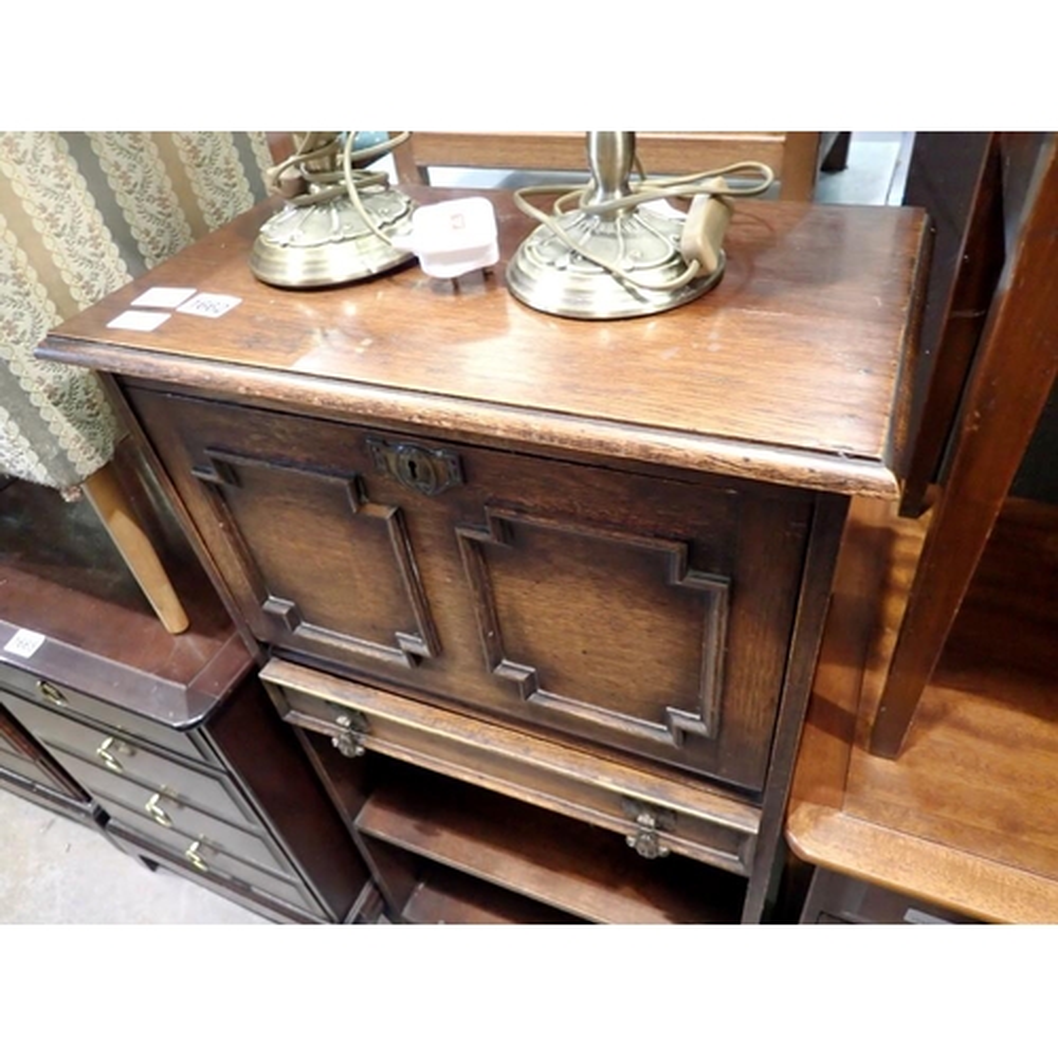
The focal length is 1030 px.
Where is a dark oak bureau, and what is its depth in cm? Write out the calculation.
Position in the image: (536, 551)
Endpoints: (41, 354), (822, 621)
Apparent size = sqrt((822 - 41)**2 + (621 - 354)**2) = 825 px
Actual size ~ 65.5 cm
Distance = focal length * actual size / apparent size = 1030 * 65.5 / 825 = 81.8 cm
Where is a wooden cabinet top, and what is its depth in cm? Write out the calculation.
Position in the image: (574, 379)
Endpoints: (47, 341), (904, 360)
Apparent size = sqrt((904 - 47)**2 + (360 - 341)**2) = 857 px
Actual size ~ 60.5 cm
Distance = focal length * actual size / apparent size = 1030 * 60.5 / 857 = 72.7 cm
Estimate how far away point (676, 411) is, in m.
0.664
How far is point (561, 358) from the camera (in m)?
0.724
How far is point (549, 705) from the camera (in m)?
0.921
